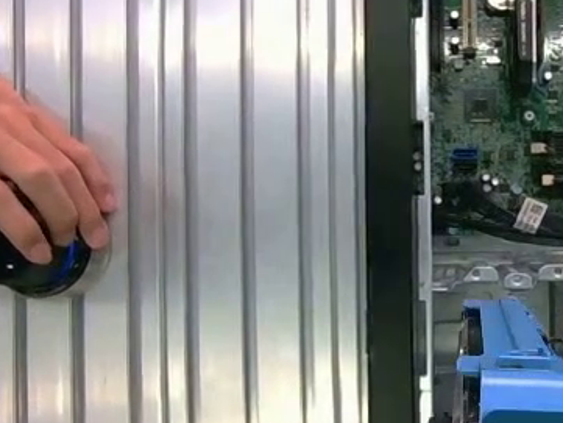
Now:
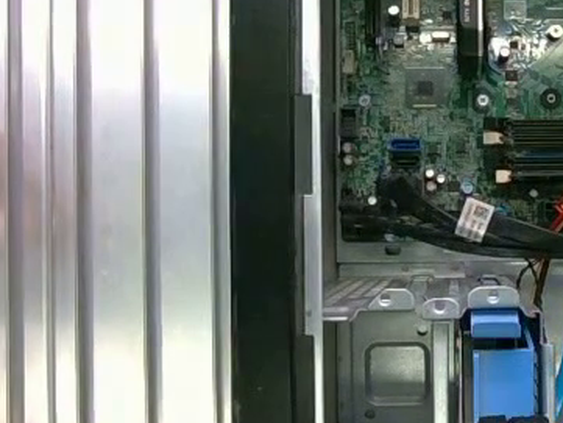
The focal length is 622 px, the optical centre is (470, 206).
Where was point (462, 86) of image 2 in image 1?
[511, 104]
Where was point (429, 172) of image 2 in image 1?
[485, 176]
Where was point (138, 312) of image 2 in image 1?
[236, 295]
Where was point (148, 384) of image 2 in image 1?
[245, 356]
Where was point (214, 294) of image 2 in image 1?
[300, 279]
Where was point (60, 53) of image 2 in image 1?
[169, 76]
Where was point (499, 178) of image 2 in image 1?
[545, 181]
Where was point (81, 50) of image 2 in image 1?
[188, 73]
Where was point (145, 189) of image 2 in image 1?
[242, 191]
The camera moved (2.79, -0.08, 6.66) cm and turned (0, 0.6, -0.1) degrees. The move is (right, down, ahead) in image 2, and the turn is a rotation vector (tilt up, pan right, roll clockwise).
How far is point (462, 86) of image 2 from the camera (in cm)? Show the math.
Match in image 1: (511, 104)
Lens distortion: small
Corrected for the turn = (511, 104) rotated by (0, -0.6, 0.1) degrees = (505, 104)
Disparity in x = 505 - 462 = 43 px
Pixels from centre = 505 - 470 = 35 px
Depth = (focal length * move right - pixels from centre * move ahead) / disparity = (622 * 2.79 - 35 * 6.66) / 43 = (1735.38 - 233.1) / 43 = 1502.28 / 43 = 34.9 cm
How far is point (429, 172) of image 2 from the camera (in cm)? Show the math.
Match in image 1: (485, 176)
Lens distortion: small
Corrected for the turn = (485, 176) rotated by (0, -0.6, 0.1) degrees = (479, 176)
Disparity in x = 479 - 429 = 50 px
Pixels from centre = 479 - 470 = 9 px
Depth = (focal length * move right - pixels from centre * move ahead) / disparity = (622 * 2.79 - 9 * 6.66) / 50 = (1735.38 - 59.94) / 50 = 1675.44 / 50 = 33.5 cm
